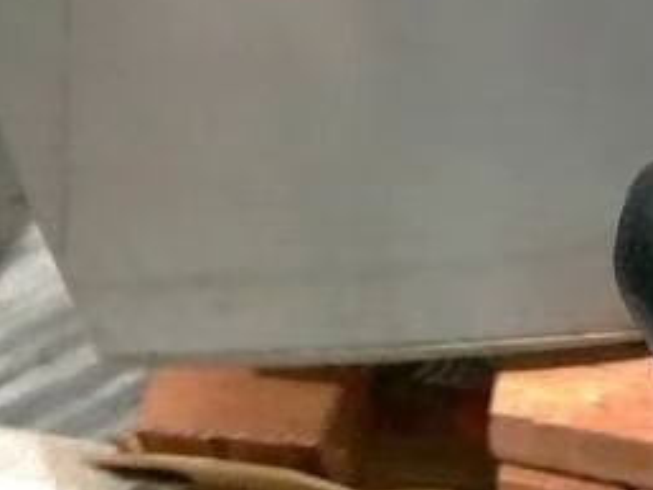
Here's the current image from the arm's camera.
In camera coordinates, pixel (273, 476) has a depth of 0.898 m.
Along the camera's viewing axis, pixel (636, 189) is 0.108 m out.
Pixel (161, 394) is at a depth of 0.962 m.
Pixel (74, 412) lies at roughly 1.031 m from the camera.
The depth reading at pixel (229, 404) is 0.944 m.
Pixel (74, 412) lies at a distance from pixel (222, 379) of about 0.174 m.
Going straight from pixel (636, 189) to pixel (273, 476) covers 0.819 m.
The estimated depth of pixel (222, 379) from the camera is 0.965 m.
